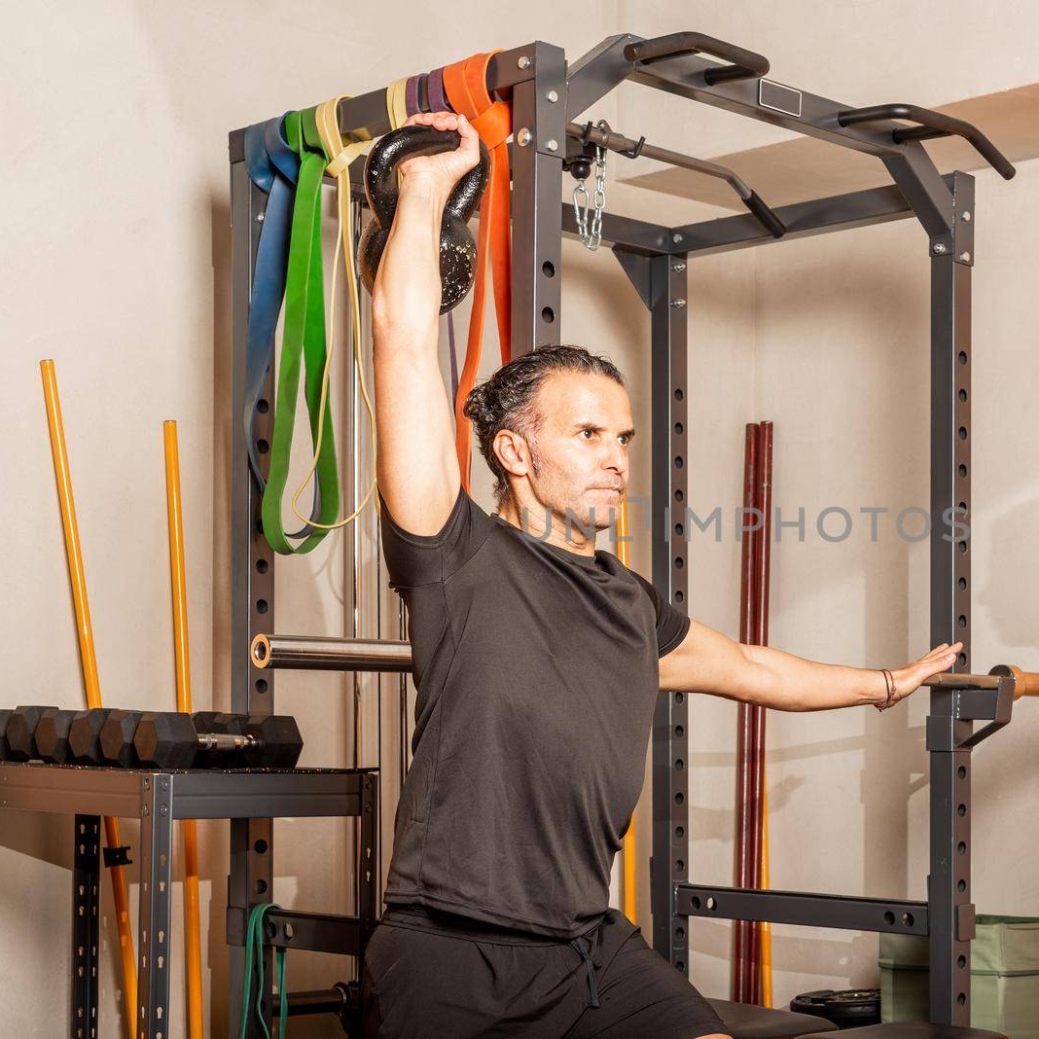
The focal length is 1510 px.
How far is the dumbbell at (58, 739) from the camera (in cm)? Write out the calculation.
Opposite edges: (57, 709), (57, 763)
True size ≈ 9.1 cm
Size in pixels = 763 − 709 = 54 px
Distance from the camera = focal length × true size / size in pixels = 1510 × 9.1 / 54 = 254.5 cm
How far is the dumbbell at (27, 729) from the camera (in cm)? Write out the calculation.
Opposite edges: (37, 705), (15, 761)
True size ≈ 10.2 cm
Size in pixels = √((37 − 15)² + (761 − 705)²) = 60 px
Distance from the camera = focal length × true size / size in pixels = 1510 × 10.2 / 60 = 256.7 cm
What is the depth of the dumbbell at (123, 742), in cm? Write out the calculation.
Opposite edges: (120, 709), (120, 767)
True size ≈ 9.2 cm
Size in pixels = 767 − 709 = 58 px
Distance from the camera = focal length × true size / size in pixels = 1510 × 9.2 / 58 = 239.5 cm
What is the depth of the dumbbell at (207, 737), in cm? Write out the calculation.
Opposite edges: (133, 740), (302, 740)
True size ≈ 27.9 cm
Size in pixels = 302 − 133 = 169 px
Distance from the camera = focal length × true size / size in pixels = 1510 × 27.9 / 169 = 249.3 cm
